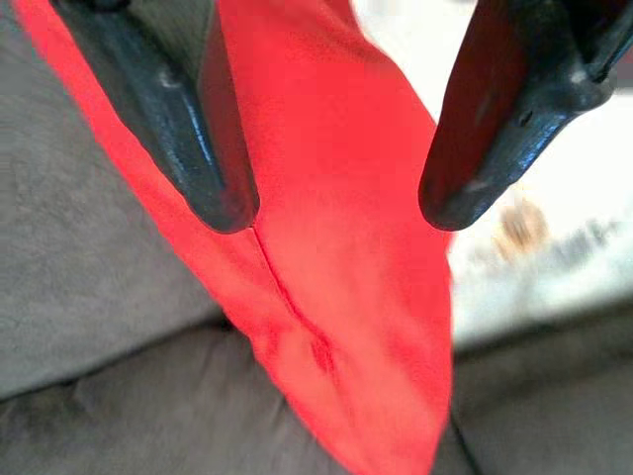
Q1. How far from the camera would you say the point at [165, 166] is (m)? Round it. Just the number.
A1. 0.07

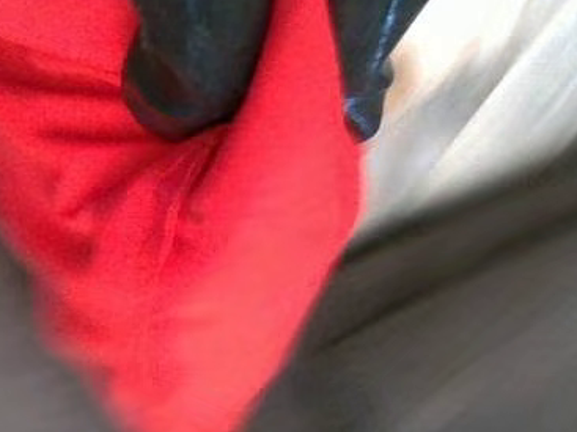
Q2. How far from the camera would you say the point at [178, 80] is (m)? Round it. Just the number.
A2. 0.07

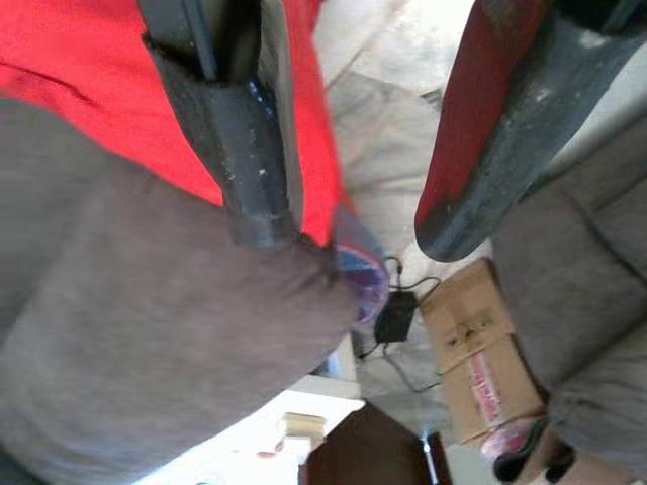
Q3. How far from the camera would you say the point at [105, 88] is (m)? Round it. Just the number.
A3. 0.24

